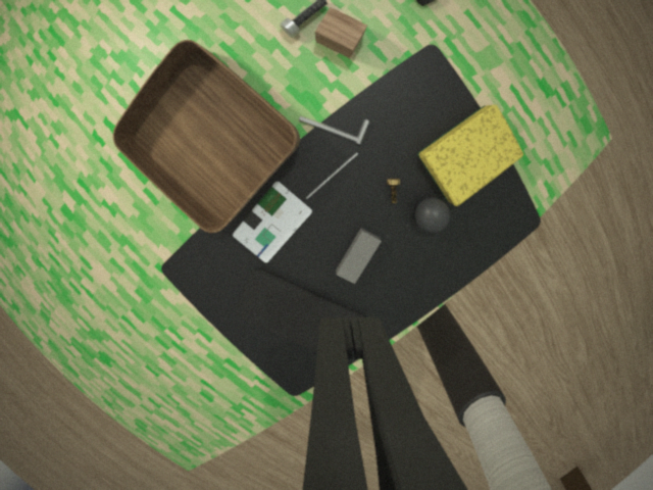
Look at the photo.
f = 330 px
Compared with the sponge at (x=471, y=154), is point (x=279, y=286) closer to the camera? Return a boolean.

False

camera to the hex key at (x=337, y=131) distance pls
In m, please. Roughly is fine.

0.35 m

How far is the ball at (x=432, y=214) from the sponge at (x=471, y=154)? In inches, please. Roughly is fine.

3 in

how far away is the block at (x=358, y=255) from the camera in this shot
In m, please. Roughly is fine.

0.38 m

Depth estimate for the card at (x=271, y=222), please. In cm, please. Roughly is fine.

38 cm

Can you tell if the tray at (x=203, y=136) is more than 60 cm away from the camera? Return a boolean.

False

